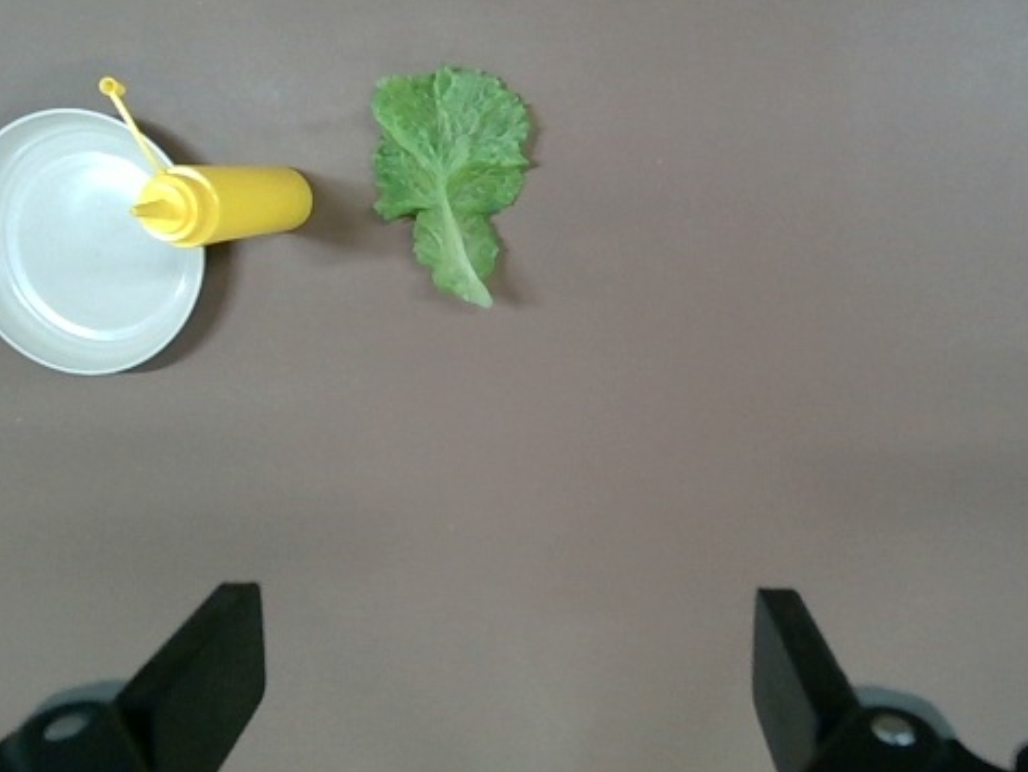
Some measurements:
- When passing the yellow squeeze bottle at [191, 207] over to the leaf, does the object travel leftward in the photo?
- No
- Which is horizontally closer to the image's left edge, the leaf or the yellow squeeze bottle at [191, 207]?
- The yellow squeeze bottle
